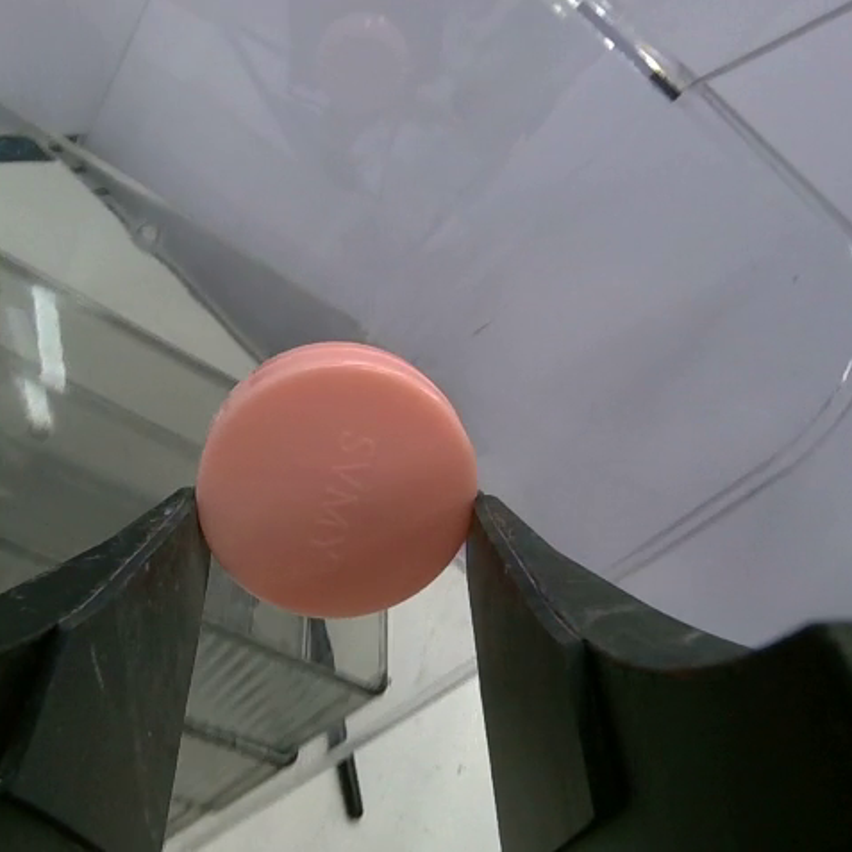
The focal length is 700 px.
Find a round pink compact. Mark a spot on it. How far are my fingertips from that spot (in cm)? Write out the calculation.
Where the fingertips would meet: at (337, 509), depth ≈ 14.9 cm
Round pink compact: at (338, 467), depth ≈ 13.7 cm
Ahead = object depth - fingertip depth = 13.7 - 14.9 = -1.2 cm
Right of the fingertips ≈ 0.1 cm
Down from the fingertips ≈ -1.0 cm
Straight-line distance = √(ahead² + right² + down²) = √((-1.2)² + 0.1² + (-1.0)²) = 1.6 cm
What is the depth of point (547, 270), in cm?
52.2
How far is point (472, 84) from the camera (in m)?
0.500
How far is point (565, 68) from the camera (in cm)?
47.3
